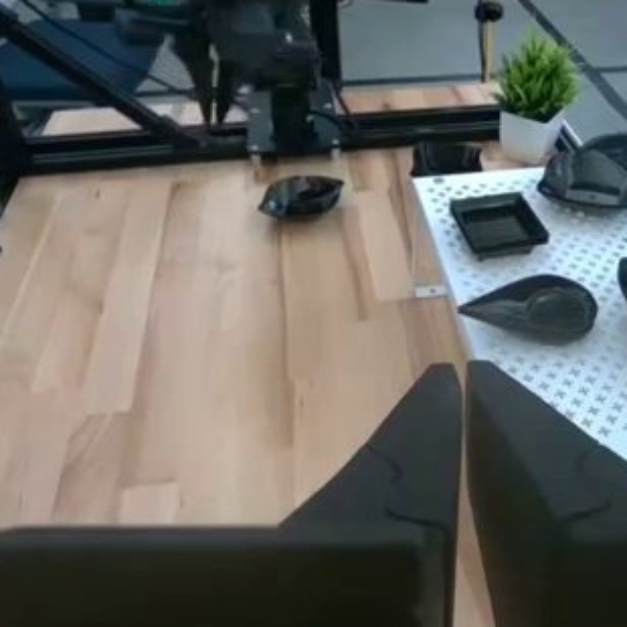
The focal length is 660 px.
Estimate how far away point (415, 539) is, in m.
0.04
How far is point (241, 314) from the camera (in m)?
0.66
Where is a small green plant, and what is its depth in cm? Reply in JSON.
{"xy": [539, 69], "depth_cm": 81.1}
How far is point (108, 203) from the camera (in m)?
0.80
